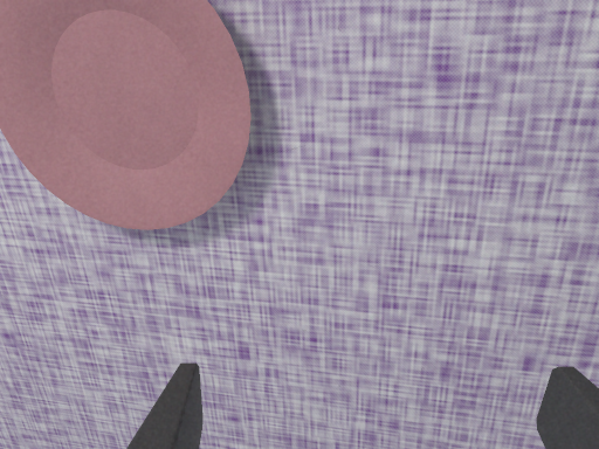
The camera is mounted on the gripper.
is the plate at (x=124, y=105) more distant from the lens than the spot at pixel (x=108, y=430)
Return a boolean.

false

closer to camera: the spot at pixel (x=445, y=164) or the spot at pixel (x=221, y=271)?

the spot at pixel (x=445, y=164)

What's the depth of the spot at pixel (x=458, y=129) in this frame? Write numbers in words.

thirty-three centimetres

